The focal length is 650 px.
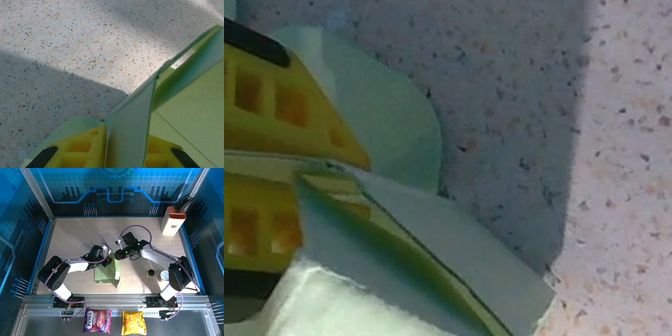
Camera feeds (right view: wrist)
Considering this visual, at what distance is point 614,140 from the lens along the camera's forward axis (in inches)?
7.98

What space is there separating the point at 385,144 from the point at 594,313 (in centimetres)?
8.3

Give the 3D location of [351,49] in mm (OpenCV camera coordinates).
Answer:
(-33, -41, 223)

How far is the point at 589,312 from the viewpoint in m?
0.199

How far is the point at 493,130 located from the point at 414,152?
0.026 meters

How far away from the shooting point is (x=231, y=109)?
139 millimetres

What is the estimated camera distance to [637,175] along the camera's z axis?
20.0 cm

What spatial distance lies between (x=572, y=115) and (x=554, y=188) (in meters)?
0.023

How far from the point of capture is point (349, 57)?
0.222 m

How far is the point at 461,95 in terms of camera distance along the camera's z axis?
0.701 ft

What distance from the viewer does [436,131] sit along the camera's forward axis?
21.3 cm

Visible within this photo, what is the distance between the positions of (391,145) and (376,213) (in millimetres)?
78

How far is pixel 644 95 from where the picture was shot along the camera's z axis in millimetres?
202

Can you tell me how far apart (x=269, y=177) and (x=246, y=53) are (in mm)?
31

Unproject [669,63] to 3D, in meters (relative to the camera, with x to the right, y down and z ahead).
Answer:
(0.062, -0.030, 0.202)

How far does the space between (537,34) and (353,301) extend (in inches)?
5.37

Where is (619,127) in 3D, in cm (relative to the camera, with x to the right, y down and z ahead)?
(4.9, -1.2, 20.3)

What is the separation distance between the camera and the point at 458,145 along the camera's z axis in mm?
212
